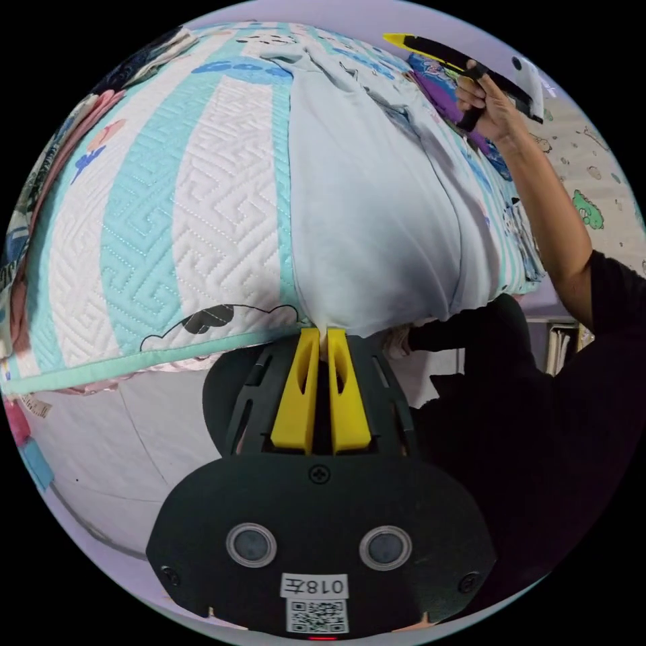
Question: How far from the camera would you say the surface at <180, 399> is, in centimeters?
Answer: Approximately 49.9 cm

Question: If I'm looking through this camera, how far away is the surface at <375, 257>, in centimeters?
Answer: Approximately 15.2 cm

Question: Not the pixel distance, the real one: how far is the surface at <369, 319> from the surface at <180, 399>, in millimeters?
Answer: Approximately 666 mm

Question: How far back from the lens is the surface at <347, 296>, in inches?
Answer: Approximately 6.2 in

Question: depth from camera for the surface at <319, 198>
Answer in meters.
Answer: Approximately 0.120 m

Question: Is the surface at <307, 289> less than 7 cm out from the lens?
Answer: Nope

